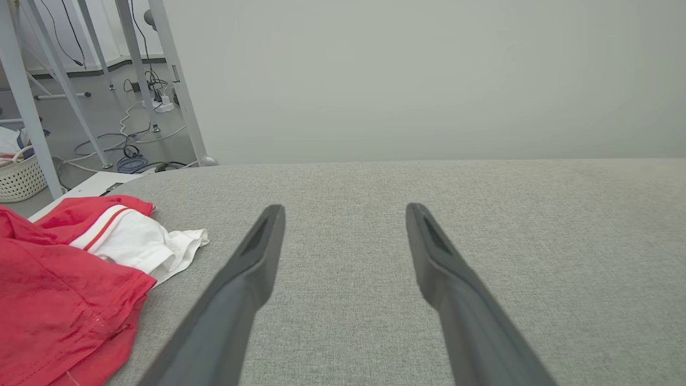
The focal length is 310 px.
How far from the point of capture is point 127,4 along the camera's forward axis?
1.136 meters

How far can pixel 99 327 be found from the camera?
0.664 feet

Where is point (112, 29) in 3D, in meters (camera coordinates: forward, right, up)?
(2.392, -1.900, 1.352)

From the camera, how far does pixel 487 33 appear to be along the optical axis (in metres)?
0.553

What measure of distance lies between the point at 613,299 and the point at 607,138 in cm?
57.9

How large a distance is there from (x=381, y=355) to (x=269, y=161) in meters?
0.583

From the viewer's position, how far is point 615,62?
0.572 metres

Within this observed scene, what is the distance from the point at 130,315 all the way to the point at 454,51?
621 millimetres

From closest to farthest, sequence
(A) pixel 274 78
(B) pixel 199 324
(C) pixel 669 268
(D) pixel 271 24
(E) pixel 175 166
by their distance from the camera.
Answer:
1. (B) pixel 199 324
2. (C) pixel 669 268
3. (D) pixel 271 24
4. (A) pixel 274 78
5. (E) pixel 175 166

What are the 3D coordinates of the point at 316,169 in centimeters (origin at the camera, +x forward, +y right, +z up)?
(45.3, -3.9, 3.6)

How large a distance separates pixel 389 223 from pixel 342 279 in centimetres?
8.9

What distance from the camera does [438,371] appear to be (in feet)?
0.687

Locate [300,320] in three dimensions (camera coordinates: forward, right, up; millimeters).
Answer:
(240, -34, -101)

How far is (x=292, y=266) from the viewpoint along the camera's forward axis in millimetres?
285

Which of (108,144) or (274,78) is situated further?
(108,144)

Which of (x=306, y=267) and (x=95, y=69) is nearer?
(x=306, y=267)

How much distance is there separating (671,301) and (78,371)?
0.454 metres

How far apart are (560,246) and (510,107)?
423mm

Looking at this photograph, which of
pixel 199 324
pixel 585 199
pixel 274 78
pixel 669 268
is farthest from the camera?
pixel 274 78

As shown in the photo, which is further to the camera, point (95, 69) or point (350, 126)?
point (95, 69)

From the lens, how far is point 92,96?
1.964 m

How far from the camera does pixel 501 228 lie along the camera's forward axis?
320mm

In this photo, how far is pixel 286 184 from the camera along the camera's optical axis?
406 mm
